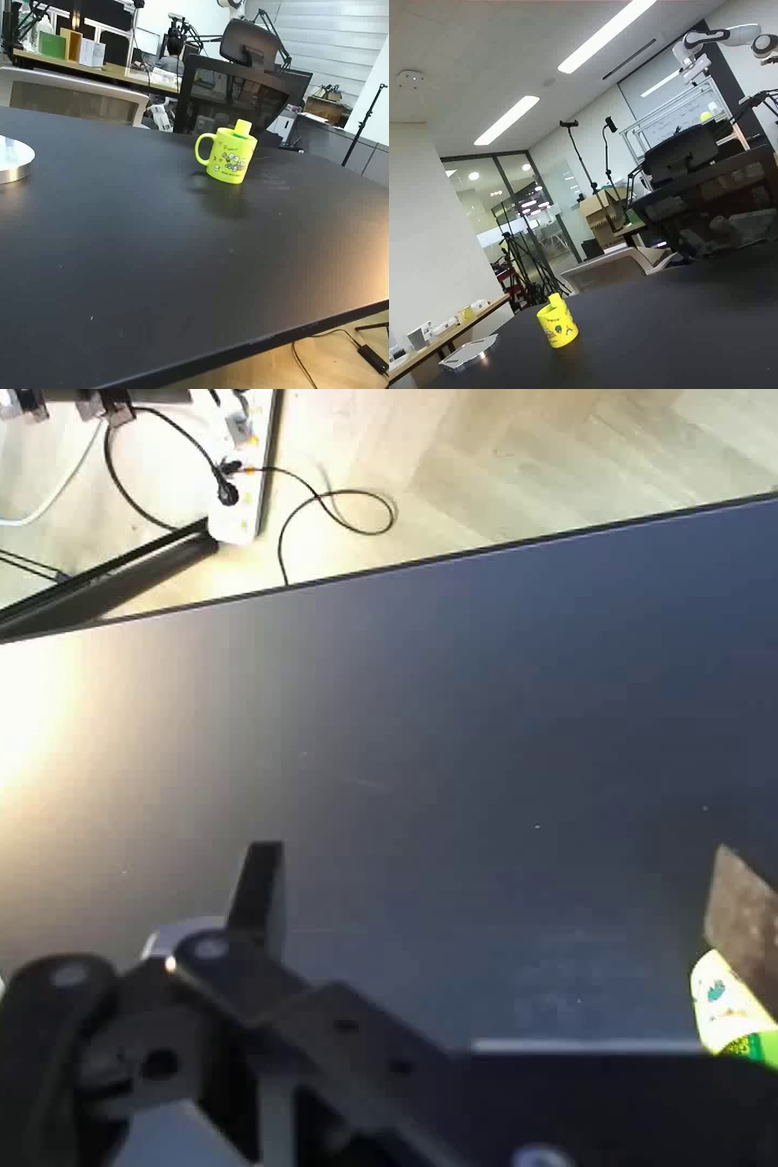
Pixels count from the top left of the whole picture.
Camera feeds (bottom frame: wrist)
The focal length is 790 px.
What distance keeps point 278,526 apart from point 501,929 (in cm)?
100.5

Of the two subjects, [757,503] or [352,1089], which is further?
[757,503]

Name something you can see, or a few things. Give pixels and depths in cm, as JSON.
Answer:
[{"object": "mug", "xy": [723, 1005], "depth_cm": 58.7}]

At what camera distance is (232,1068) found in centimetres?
11.3

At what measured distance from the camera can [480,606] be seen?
55.4 cm

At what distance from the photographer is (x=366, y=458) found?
1.362 meters

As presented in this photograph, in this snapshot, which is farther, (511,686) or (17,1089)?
(511,686)

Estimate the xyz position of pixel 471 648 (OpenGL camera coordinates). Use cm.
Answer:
(5.8, 9.3, -56.8)

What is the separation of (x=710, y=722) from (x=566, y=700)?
0.099m

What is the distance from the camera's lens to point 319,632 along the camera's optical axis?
58.3 cm

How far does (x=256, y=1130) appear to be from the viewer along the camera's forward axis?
10.2cm

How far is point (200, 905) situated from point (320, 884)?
0.399 feet

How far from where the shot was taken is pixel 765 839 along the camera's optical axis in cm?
59.3

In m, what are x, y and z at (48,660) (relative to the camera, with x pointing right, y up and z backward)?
(-0.277, 0.095, -0.633)

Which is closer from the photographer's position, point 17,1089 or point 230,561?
point 17,1089

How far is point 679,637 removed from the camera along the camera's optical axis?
54.0 cm

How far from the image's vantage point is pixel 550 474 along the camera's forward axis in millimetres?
1317

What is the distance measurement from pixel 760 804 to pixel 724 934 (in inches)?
18.49
